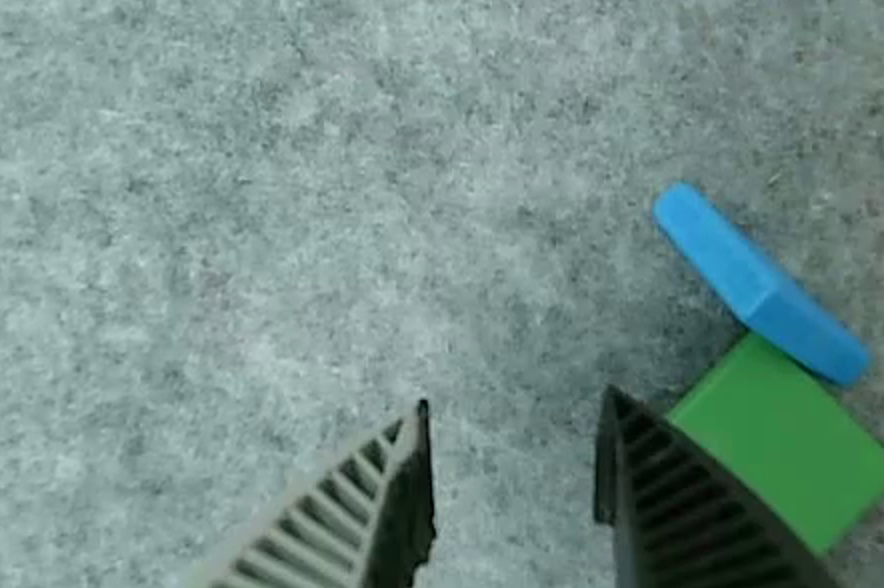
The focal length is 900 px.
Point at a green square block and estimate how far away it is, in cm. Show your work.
Location: (755, 413)
Opposite edges: (710, 370), (864, 511)
Span in the image = √((864 - 710)² + (511 - 370)²) = 209 px
True span ≈ 3.6 cm
Distance from the camera = focal length × true span / span in the image = 900 × 3.6 / 209 = 15.5 cm
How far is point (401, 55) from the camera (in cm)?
17.4
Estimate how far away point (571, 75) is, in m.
0.175
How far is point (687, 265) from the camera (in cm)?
17.1
